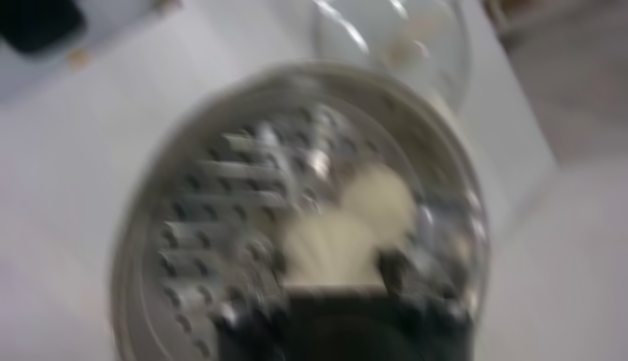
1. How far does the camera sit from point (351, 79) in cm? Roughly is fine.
27 cm
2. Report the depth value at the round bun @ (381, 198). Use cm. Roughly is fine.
30 cm
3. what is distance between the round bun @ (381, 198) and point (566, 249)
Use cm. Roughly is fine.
42 cm
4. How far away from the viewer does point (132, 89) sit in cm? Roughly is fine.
37 cm
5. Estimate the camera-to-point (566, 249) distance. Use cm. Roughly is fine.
52 cm
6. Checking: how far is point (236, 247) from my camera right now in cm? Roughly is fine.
28 cm
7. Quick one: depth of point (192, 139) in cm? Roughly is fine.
25 cm
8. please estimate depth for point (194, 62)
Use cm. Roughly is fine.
39 cm
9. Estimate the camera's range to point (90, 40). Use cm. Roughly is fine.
66 cm
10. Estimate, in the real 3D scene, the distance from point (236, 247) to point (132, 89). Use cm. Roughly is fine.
23 cm
